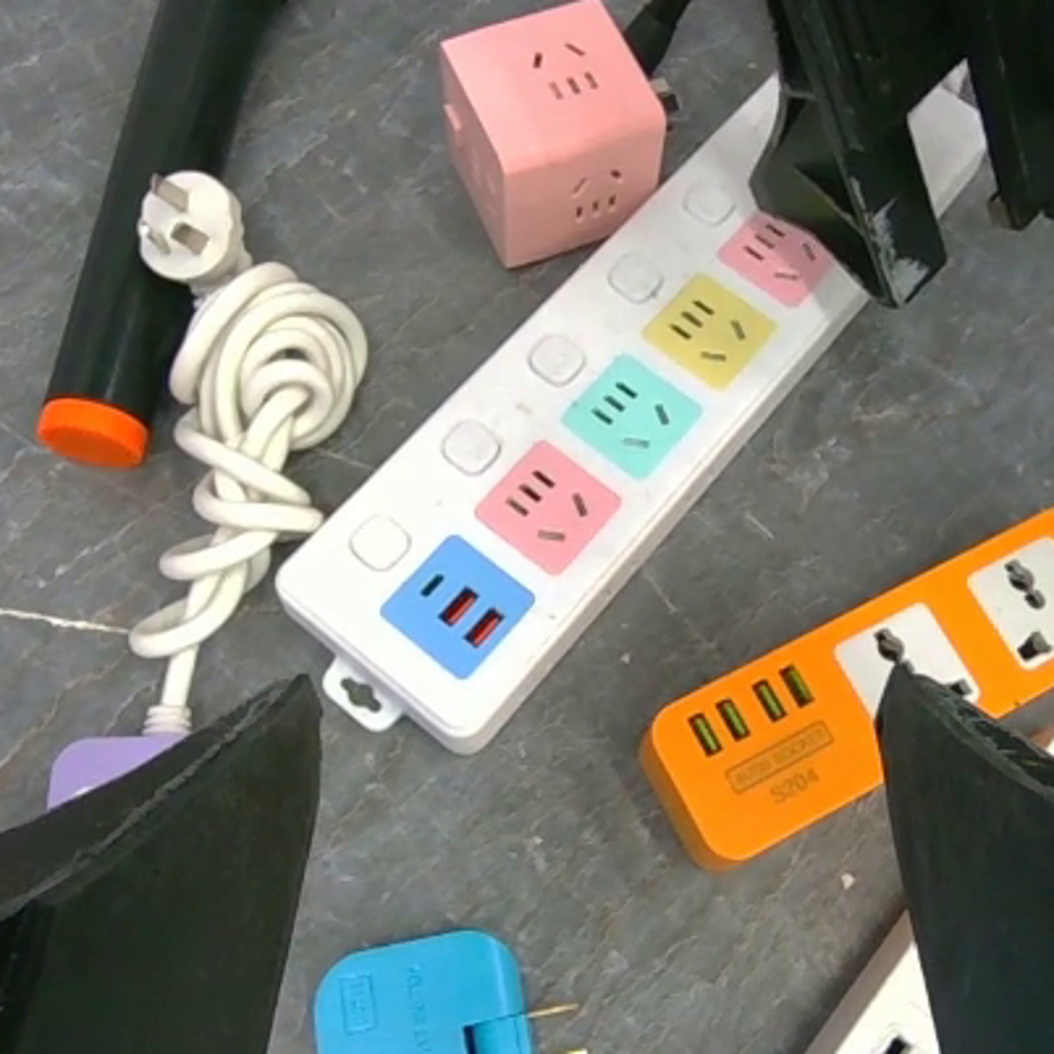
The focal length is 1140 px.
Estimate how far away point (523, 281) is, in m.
0.415
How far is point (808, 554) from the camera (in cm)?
38.4
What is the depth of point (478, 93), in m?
0.370
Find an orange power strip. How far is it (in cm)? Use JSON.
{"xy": [759, 756], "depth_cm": 32.7}
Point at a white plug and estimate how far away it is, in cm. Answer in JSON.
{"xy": [187, 213], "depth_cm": 35.8}
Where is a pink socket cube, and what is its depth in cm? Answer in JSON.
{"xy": [549, 95], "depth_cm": 37.2}
